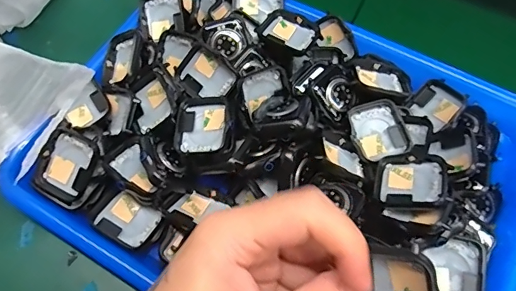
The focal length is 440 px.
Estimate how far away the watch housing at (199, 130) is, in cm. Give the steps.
Opposite edges: (175, 125), (230, 125)
True size ≈ 3.8 cm
Apparent size = 230 − 175 = 55 px
Depth = focal length × true size / apparent size = 440 × 3.8 / 55 = 30.4 cm
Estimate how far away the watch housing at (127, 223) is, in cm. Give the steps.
Opposite edges: (103, 207), (157, 239)
True size ≈ 4.2 cm
Apparent size = √((157 − 103)² + (239 − 207)²) = 63 px
Depth = focal length × true size / apparent size = 440 × 4.2 / 63 = 29.3 cm
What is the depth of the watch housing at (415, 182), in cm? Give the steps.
Opposite edges: (374, 182), (448, 182)
True size ≈ 4.7 cm
Apparent size = 448 − 374 = 74 px
Depth = focal length × true size / apparent size = 440 × 4.7 / 74 = 27.9 cm
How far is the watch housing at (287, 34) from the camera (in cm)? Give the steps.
Opposite edges: (263, 21), (316, 41)
True size ≈ 4.4 cm
Apparent size = √((316 − 263)² + (41 − 21)²) = 57 px
Depth = focal length × true size / apparent size = 440 × 4.4 / 57 = 34.0 cm
